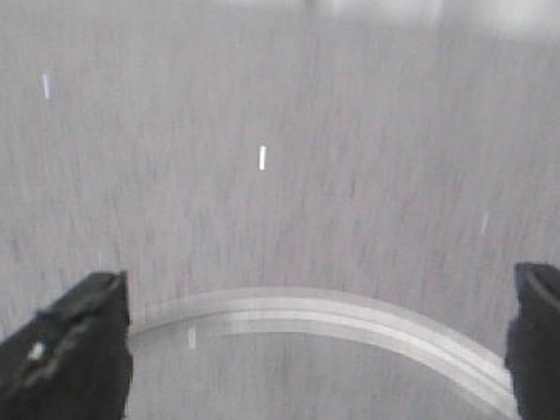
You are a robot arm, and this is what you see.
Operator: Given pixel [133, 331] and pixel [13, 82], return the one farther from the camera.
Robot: pixel [13, 82]
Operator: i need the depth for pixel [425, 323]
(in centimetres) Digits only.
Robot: 31.6
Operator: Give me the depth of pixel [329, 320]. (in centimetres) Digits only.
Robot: 31.7
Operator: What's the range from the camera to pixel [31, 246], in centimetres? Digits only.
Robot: 34.7
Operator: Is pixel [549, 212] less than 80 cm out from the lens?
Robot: yes
